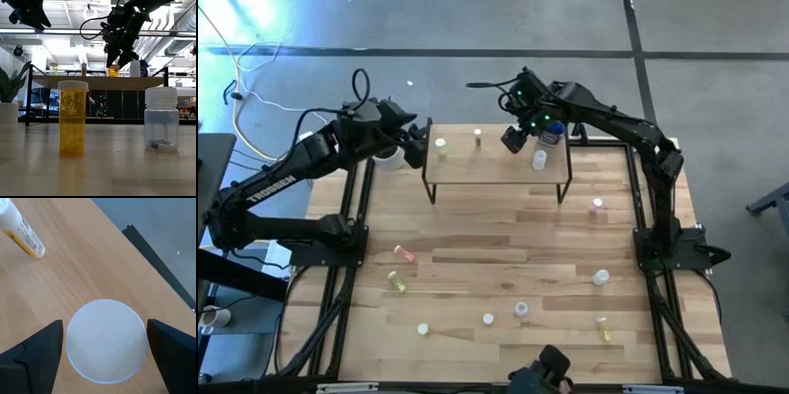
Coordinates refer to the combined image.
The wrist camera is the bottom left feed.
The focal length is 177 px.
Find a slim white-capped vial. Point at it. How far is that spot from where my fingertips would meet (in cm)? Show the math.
Where the fingertips would meet: at (107, 326), depth ≈ 10.9 cm
Slim white-capped vial: at (13, 224), depth ≈ 12.0 cm
Ahead = object depth − fingertip depth = 12.0 − 10.9 = 1.1 cm
Right of the fingertips ≈ -6.3 cm
Down from the fingertips ≈ -6.8 cm
Distance = √(ahead² + right² + down²) = √(1.1² + (-6.3)² + (-6.8)²) = 9.3 cm
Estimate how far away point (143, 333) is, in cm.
9.6
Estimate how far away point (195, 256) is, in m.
1.143
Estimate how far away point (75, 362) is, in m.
0.095
